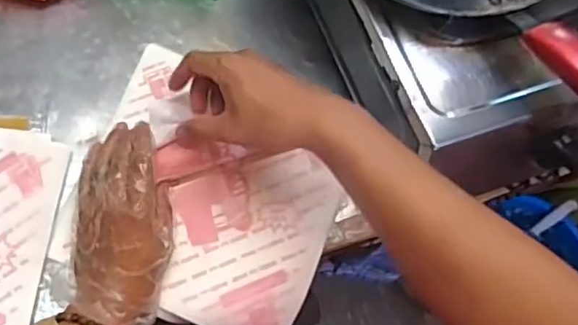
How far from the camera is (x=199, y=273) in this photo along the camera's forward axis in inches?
22.41

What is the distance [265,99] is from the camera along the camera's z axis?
0.487 meters

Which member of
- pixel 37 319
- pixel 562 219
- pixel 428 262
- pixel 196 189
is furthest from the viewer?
pixel 562 219

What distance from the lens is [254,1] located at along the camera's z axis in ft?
2.274

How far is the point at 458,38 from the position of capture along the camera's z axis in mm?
563

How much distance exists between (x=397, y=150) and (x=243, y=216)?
18.4 cm

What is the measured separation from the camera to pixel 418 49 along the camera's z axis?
0.561m

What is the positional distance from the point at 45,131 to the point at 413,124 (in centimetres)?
35.6

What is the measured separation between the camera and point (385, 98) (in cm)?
57.7

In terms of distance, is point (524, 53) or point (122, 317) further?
point (524, 53)

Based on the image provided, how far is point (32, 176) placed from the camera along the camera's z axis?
540 mm

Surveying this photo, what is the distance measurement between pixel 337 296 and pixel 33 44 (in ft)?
3.785

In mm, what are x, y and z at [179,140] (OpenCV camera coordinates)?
(-105, -21, 542)

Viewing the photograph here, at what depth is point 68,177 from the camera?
0.557 m

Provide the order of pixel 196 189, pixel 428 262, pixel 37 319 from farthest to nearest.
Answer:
pixel 196 189
pixel 37 319
pixel 428 262

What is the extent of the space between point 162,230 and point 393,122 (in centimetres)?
23.9

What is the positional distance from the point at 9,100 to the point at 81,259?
0.627 feet

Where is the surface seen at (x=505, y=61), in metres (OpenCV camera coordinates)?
(0.183, -0.091, 0.565)

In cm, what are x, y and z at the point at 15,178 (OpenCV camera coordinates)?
(-27.0, 1.7, 53.3)

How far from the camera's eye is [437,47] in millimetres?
564

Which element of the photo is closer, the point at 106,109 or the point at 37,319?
the point at 37,319

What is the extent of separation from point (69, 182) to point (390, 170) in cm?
30.8
